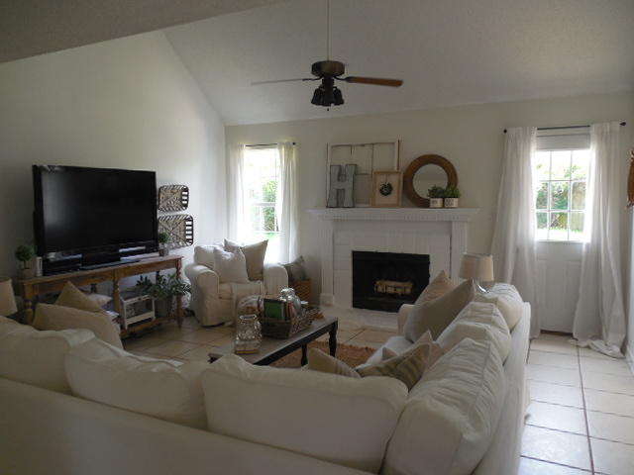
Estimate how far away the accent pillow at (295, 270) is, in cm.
600.8
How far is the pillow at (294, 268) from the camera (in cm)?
600.8
